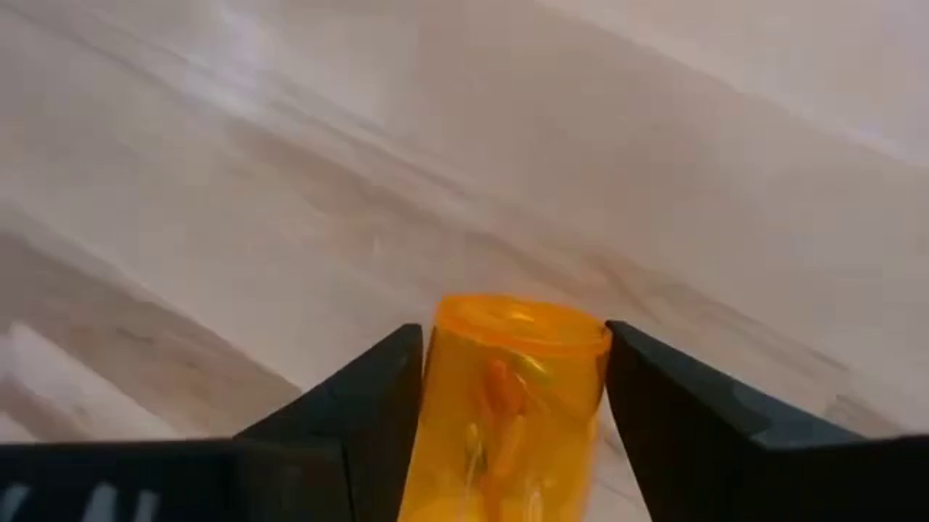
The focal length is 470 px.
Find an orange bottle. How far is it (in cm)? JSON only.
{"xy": [501, 463], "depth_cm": 9.3}
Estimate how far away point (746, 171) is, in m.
0.111
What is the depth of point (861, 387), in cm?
11.1
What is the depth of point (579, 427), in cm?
9.6
